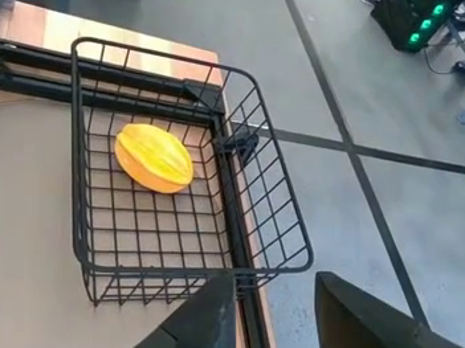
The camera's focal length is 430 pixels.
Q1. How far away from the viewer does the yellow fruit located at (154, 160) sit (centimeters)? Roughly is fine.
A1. 51 centimeters.

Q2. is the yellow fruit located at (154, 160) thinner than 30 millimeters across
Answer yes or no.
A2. No.

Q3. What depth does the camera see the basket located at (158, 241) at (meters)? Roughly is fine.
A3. 0.50 meters.

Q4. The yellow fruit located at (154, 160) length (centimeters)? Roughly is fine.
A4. 10 centimeters.

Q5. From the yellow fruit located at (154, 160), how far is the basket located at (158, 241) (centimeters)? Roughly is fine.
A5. 10 centimeters.

